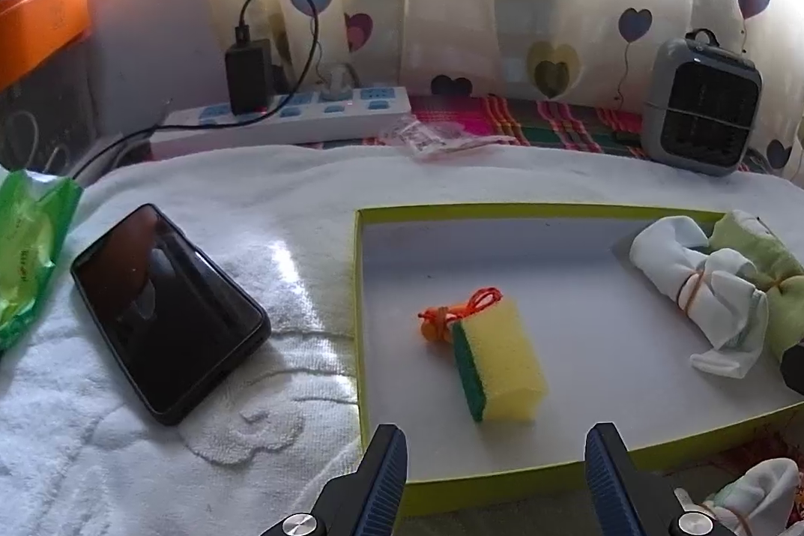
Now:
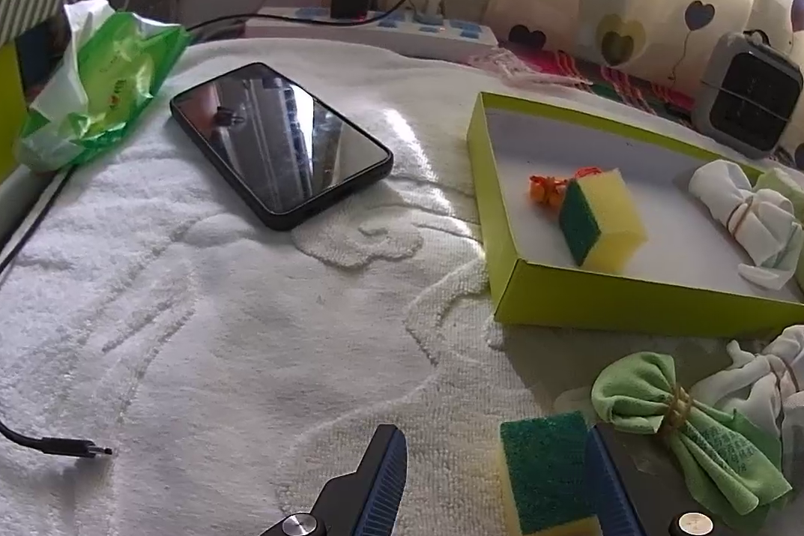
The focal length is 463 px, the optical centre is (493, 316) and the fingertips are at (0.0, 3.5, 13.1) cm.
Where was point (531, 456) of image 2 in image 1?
out of view
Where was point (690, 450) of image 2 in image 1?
out of view
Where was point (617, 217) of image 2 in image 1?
[506, 372]
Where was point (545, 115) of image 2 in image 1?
[440, 217]
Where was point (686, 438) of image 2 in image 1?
out of view
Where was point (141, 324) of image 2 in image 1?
out of view
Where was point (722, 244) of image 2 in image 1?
[673, 327]
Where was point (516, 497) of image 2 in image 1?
out of view
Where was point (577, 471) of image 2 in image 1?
out of view
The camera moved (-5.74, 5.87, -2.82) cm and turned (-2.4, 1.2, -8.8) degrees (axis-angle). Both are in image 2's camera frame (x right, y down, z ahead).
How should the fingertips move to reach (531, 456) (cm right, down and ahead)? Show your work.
Same point in image 1: out of view, so can't triangulate
Estimated depth ≈ 12.9 cm
Right of the camera ≈ 1.1 cm
Down from the camera ≈ 4.1 cm
Offset = (right, down, depth) - fingertips = (1.1, 4.1, 12.9) - (0.0, 3.5, 13.1) = (1.1, 0.6, -0.2) cm
If I closed now, would that point be between the fingertips? yes
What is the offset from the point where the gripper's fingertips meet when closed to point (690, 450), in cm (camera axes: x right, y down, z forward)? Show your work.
Same point in image 1: out of view, so can't triangulate
Estimated depth ≈ 15.0 cm
Right of the camera ≈ 7.1 cm
Down from the camera ≈ 4.8 cm
Offset = (right, down, depth) - fingertips = (7.1, 4.8, 15.0) - (0.0, 3.5, 13.1) = (7.1, 1.3, 1.9) cm
If I closed now, would that point be between the fingertips? no
